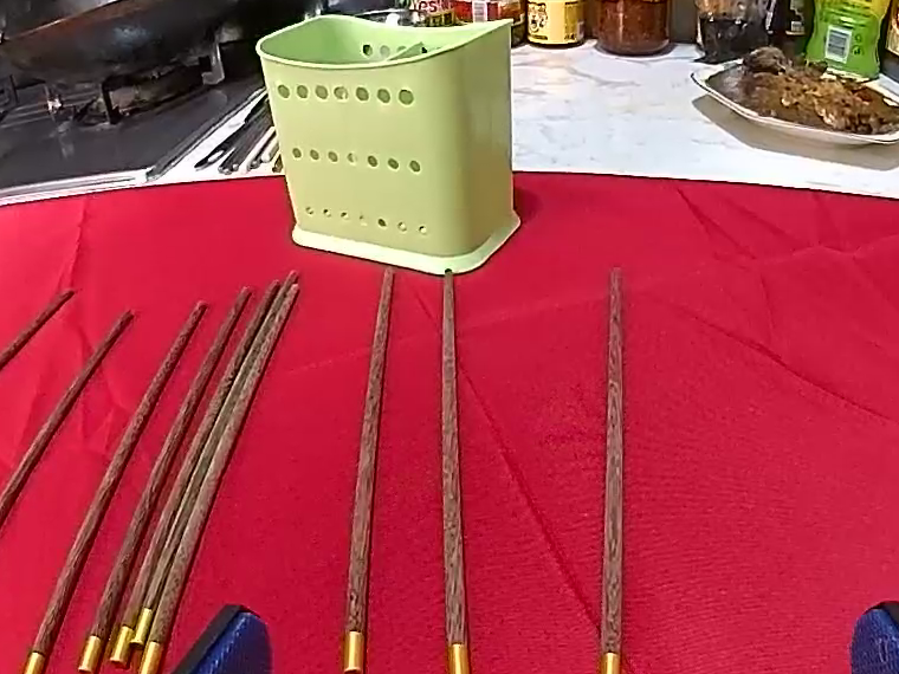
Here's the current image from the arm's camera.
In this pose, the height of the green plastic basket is 12.9 centimetres.
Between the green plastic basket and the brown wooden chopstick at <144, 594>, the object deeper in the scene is the green plastic basket.
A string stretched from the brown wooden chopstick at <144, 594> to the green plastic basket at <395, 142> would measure 25.9 centimetres.
